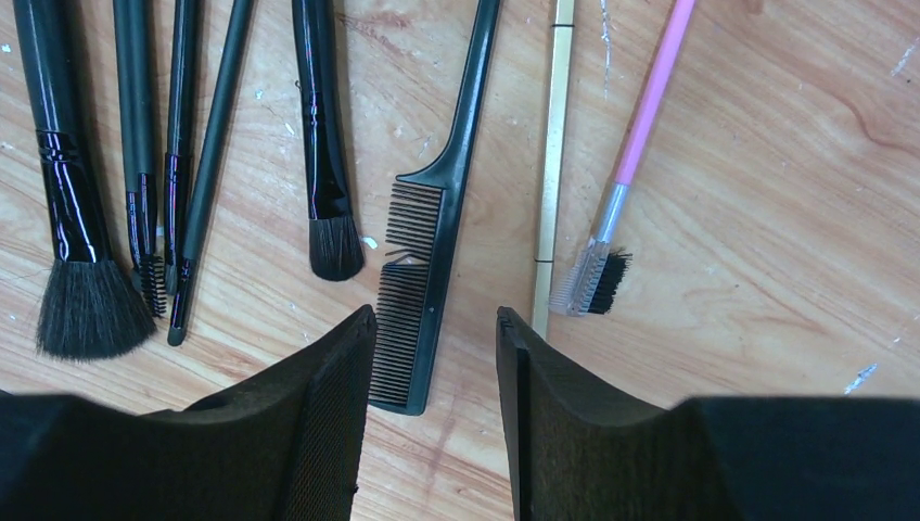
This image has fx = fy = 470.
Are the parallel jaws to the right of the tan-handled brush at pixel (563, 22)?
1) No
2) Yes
1
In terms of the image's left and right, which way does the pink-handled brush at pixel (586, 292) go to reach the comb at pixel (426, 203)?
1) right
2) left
2
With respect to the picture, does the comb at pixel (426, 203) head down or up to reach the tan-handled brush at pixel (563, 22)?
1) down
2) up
2
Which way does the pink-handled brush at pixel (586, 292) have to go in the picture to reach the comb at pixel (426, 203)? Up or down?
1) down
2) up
2
